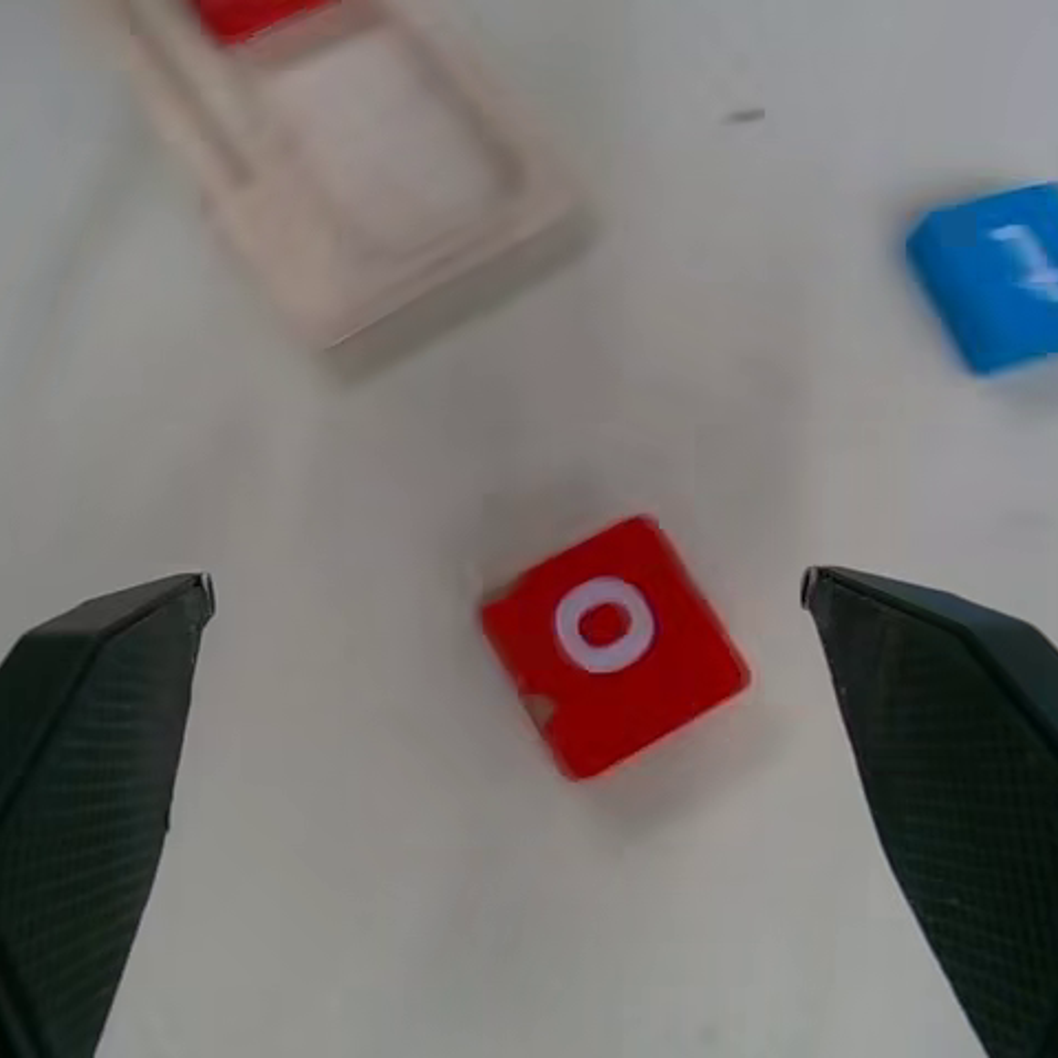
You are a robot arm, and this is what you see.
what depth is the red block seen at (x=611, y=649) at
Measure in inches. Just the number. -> 5.6
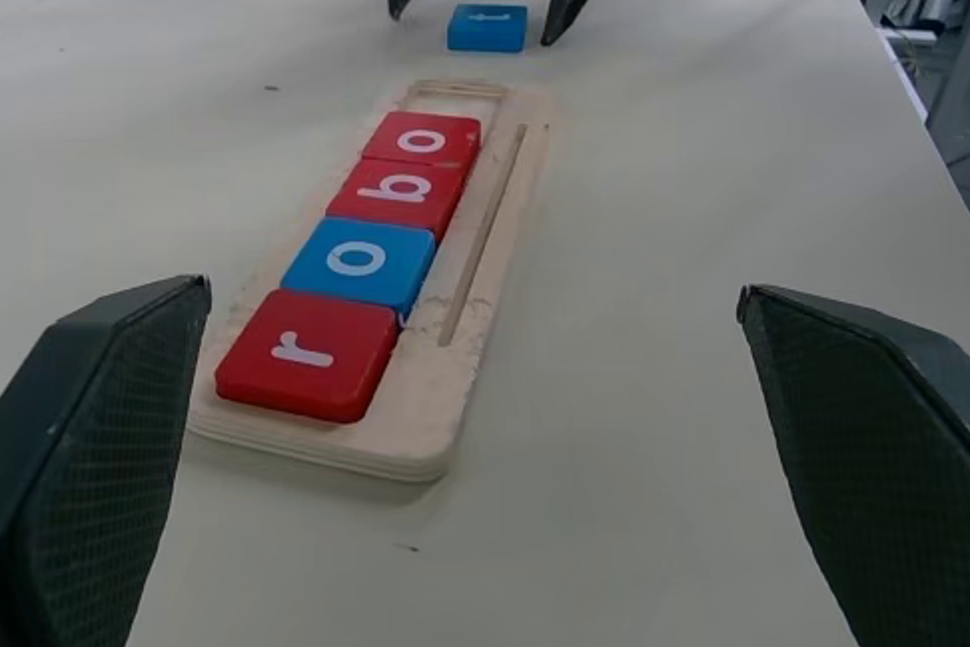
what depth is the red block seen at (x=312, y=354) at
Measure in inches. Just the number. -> 7.1
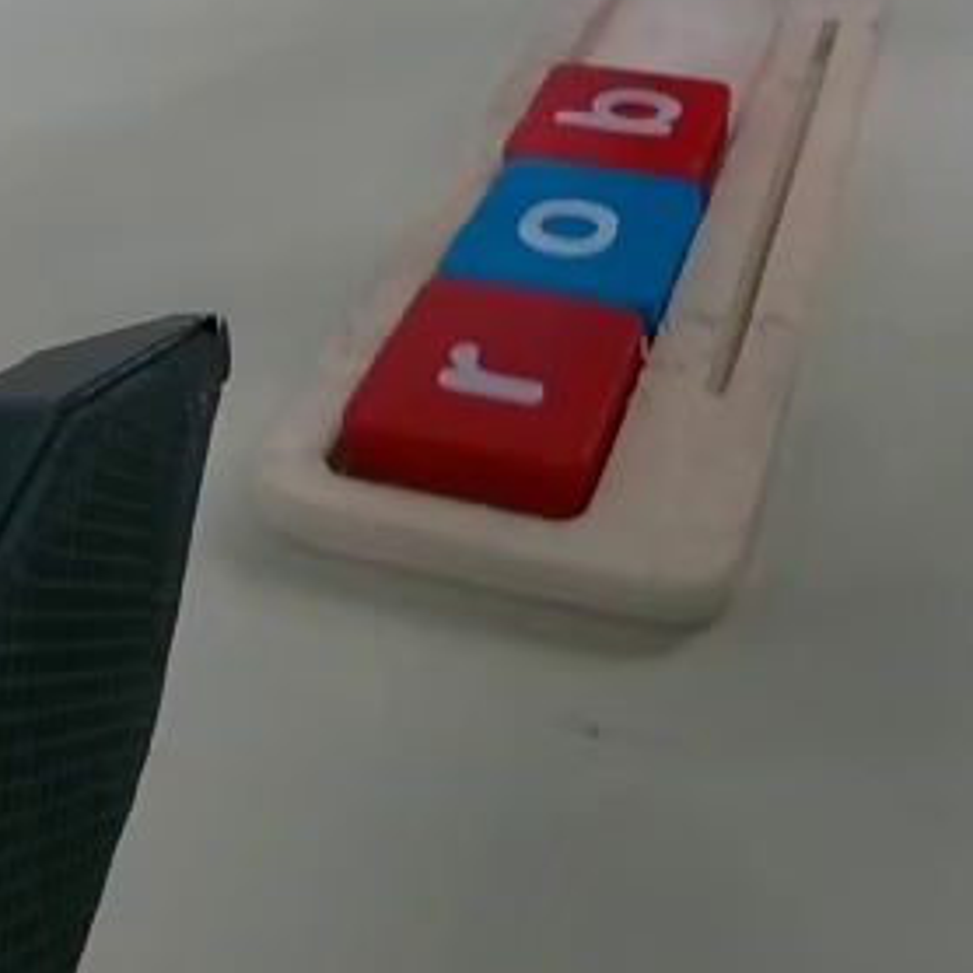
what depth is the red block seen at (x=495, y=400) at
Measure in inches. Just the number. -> 6.9
